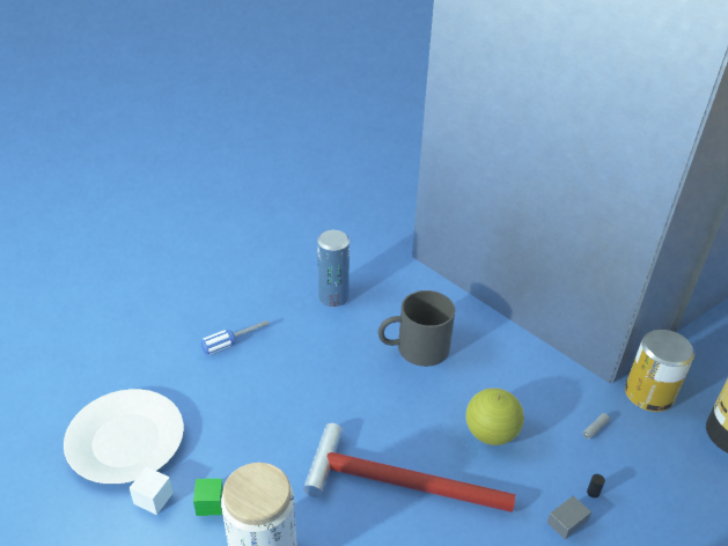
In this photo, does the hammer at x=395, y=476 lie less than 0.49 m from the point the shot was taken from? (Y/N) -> N
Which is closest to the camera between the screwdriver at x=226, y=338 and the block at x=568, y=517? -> Going with the block.
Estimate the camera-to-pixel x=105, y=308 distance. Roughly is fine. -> I'd say 1.4 m.
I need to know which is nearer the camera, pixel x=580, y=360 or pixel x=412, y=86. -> It looks like pixel x=580, y=360 is nearer.
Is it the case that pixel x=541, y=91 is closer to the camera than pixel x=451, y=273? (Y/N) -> Y
